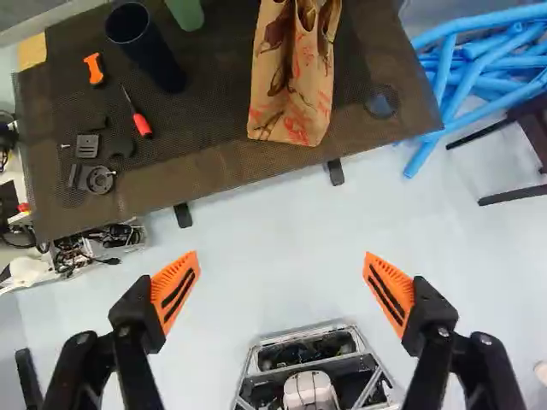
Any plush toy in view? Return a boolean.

False

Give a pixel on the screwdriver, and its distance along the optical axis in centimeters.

142,125, 50.1 cm

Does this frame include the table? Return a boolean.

True

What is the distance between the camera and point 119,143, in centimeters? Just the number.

51.3

